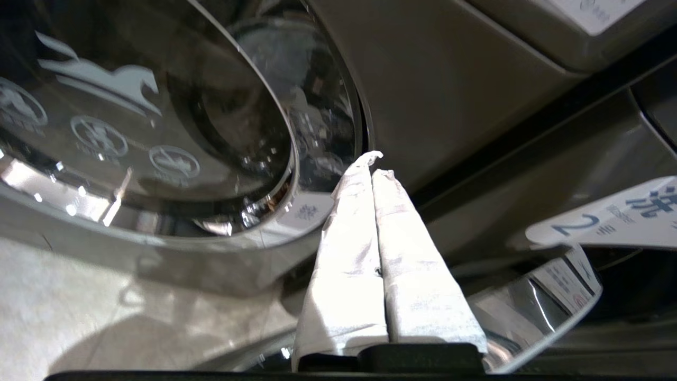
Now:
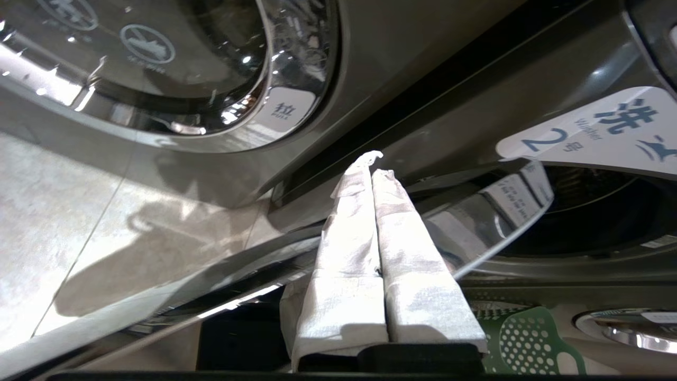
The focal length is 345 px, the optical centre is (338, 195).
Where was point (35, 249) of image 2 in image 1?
[38, 365]
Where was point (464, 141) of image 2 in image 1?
[490, 227]
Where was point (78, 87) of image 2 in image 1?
[105, 200]
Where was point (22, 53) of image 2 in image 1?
[53, 176]
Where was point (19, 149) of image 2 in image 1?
[30, 257]
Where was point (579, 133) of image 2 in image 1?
[612, 218]
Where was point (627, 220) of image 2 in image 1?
[660, 282]
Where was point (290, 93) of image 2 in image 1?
[314, 197]
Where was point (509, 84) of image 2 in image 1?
[532, 175]
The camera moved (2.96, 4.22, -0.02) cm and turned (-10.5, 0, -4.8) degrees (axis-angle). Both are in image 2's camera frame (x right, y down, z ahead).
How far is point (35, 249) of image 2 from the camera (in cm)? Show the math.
Same point in image 1: (38, 365)
Lens distortion: small
With the camera's turn undone = (38, 365) rotated by (10.5, 0, 4.8) degrees = (47, 269)
Disparity in y = 269 - 249 = 20 px
Pixels from centre = 269 - 195 = 74 px
Depth = (focal length * move down - pixels from centre * move ahead) / disparity = (345 * 4.22 - 74 * (-0.02)) / 20 = (1455.9 - (-1.48)) / 20 = 1457.38 / 20 = 72.9 cm
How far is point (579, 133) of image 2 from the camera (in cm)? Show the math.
Same point in image 1: (612, 218)
Lens distortion: small
With the camera's turn undone = (612, 218) rotated by (10.5, 0, 4.8) degrees = (611, 178)
Disparity in y = 178 - 133 = 45 px
Pixels from centre = 178 - 195 = -17 px
Depth = (focal length * move down - pixels from centre * move ahead) / disparity = (345 * 4.22 - (-17) * (-0.02)) / 45 = (1455.9 - 0.34) / 45 = 1455.56 / 45 = 32.3 cm
